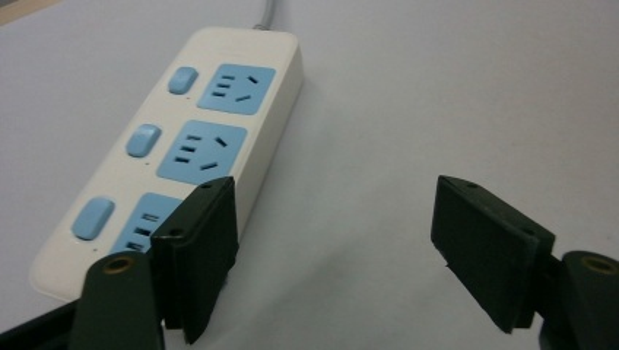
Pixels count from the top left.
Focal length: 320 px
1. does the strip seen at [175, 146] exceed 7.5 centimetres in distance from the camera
Yes.
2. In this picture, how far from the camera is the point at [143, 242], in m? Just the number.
0.127
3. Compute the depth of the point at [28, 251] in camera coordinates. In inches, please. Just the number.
6.4
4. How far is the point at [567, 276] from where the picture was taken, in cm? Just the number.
6.1
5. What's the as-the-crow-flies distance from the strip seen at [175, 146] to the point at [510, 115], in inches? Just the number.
7.1
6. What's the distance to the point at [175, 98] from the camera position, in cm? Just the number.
16.9
